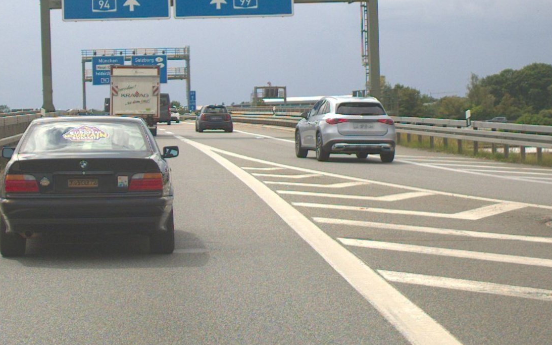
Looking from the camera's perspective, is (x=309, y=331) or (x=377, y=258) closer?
(x=309, y=331)

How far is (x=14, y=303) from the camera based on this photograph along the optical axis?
13077mm

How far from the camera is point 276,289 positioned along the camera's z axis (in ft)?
46.1

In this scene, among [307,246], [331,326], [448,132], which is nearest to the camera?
[331,326]

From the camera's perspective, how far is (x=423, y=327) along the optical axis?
11651mm

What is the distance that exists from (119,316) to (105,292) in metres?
1.69

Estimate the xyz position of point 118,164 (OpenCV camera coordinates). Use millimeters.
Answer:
(-1362, -62, 14932)

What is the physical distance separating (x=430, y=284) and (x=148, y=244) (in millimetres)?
2823

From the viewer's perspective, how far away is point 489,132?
48.9 metres

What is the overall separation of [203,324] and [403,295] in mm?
2230

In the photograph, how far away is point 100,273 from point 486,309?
3.97 m

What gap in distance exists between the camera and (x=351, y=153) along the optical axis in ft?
138

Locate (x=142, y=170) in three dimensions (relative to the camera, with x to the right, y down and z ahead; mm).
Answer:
(-1149, -17, 14899)

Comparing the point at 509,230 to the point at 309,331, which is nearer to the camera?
the point at 309,331

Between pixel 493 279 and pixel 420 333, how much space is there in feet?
11.3

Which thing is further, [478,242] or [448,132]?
[448,132]

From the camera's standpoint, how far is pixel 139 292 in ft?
45.0

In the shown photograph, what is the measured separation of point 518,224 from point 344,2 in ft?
186

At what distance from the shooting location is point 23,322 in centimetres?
1201

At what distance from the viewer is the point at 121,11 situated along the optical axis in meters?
75.7

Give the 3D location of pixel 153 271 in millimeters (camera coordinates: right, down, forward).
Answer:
(-1088, 874, 15385)

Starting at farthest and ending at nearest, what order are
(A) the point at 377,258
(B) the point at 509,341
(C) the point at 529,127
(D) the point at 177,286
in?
1. (C) the point at 529,127
2. (A) the point at 377,258
3. (D) the point at 177,286
4. (B) the point at 509,341

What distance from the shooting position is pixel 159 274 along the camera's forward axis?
1526cm
